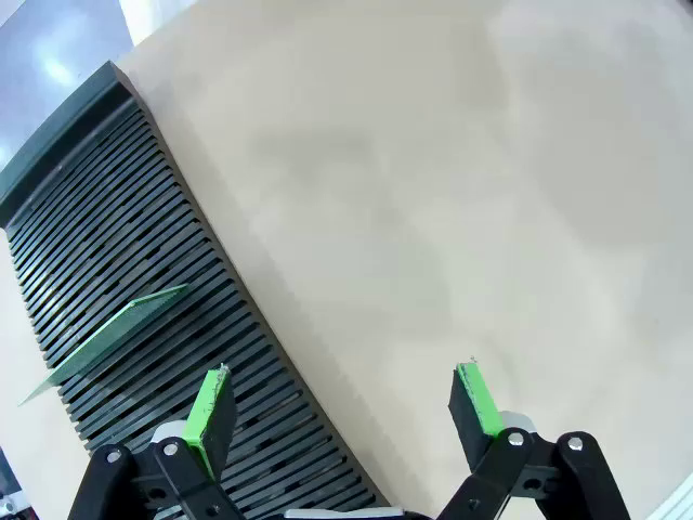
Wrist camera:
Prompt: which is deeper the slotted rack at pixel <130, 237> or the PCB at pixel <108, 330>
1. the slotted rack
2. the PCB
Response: 1

